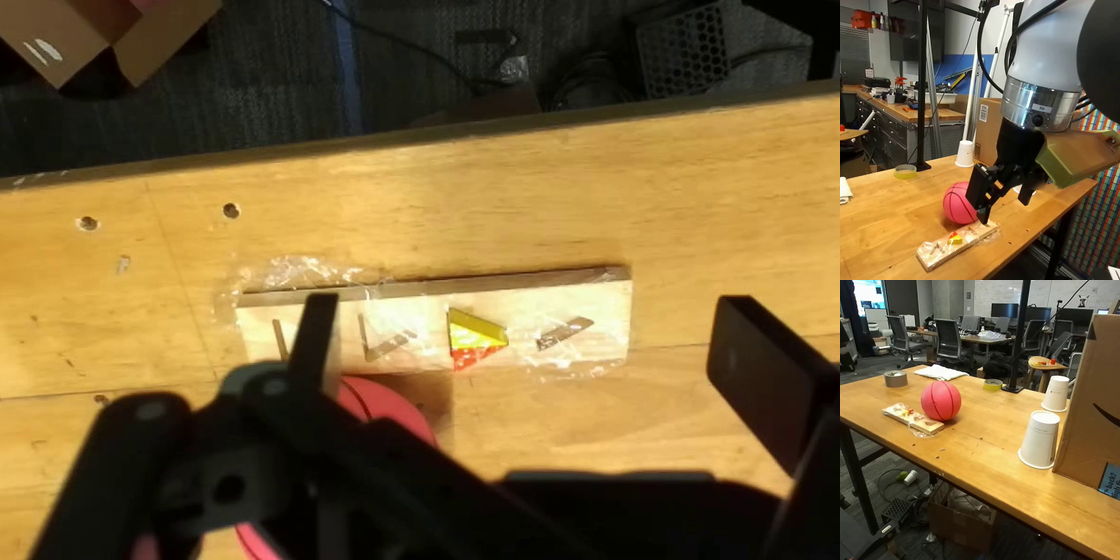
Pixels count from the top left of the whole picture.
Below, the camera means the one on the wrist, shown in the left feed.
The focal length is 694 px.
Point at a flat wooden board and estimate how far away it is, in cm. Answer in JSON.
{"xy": [603, 305], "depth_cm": 37.3}
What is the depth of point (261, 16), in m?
1.193
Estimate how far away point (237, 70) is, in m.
1.244
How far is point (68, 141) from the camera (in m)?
1.330
